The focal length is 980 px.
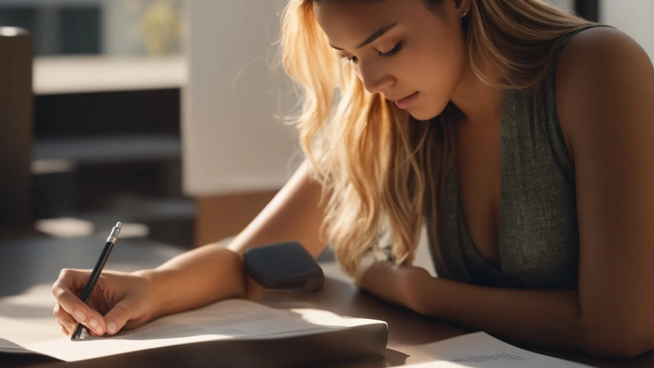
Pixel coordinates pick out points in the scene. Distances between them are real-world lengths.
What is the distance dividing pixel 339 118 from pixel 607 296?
555 mm

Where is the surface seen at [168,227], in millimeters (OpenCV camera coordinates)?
(-606, 165, 3723)

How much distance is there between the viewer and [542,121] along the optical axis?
4.50ft

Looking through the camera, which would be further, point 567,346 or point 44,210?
point 44,210

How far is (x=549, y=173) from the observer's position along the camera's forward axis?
137 cm

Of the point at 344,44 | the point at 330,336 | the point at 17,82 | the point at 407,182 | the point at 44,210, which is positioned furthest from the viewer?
the point at 44,210

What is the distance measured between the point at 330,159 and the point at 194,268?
1.14 feet

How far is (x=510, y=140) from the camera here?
4.61 feet

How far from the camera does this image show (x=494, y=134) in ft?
4.80

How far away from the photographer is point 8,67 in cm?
270

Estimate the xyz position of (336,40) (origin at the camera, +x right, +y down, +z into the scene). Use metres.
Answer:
(0.01, -0.19, 1.31)

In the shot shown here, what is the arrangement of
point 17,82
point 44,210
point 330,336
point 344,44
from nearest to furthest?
point 330,336 < point 344,44 < point 17,82 < point 44,210

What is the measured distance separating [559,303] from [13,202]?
1.90m

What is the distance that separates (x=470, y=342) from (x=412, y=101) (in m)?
0.37

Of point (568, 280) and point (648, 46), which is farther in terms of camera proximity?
point (648, 46)

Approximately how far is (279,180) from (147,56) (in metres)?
16.0

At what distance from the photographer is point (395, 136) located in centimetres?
155

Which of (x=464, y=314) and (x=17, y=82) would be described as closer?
(x=464, y=314)

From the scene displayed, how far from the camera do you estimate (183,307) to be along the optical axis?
1.31 meters

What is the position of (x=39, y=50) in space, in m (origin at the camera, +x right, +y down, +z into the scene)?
(-5.67, -2.63, 19.04)

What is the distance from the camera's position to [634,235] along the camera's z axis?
3.99ft

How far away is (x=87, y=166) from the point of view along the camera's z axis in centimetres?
408

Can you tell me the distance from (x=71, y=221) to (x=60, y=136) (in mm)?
1060
